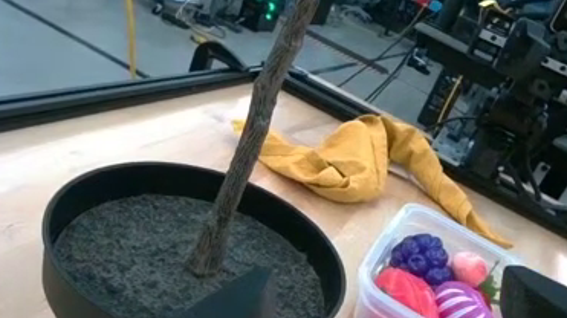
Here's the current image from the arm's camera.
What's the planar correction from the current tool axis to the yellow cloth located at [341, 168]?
1.8 centimeters left and 8.5 centimeters down
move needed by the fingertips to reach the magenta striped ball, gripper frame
7.0 centimeters right, 13.0 centimeters down and 20.1 centimeters forward
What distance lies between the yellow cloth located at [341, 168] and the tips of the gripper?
41.7 centimeters
